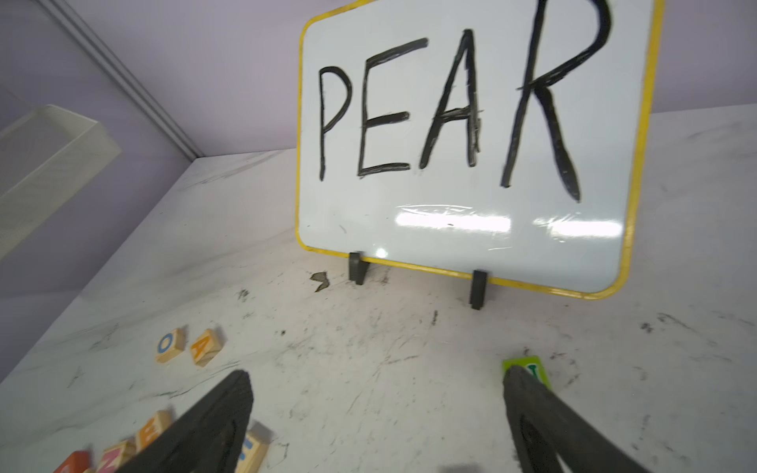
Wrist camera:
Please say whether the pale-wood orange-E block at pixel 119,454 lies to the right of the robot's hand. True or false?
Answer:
false
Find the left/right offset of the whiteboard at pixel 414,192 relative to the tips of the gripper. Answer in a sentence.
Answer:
Lining my fingers up with the whiteboard takes a sideways move of 41 millimeters to the right.
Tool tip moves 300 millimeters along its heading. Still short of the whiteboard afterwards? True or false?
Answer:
false
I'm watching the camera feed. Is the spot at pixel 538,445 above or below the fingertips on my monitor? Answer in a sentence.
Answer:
In the picture, the spot at pixel 538,445 is below the fingertips.
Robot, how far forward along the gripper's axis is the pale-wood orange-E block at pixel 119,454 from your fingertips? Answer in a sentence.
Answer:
Only counting the approach direction, the pale-wood orange-E block at pixel 119,454 is forward of the fingertip plane by 91 millimeters.
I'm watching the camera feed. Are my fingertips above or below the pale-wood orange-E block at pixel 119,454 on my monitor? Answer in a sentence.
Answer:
The fingertips appear above the pale-wood orange-E block at pixel 119,454 in the camera image.
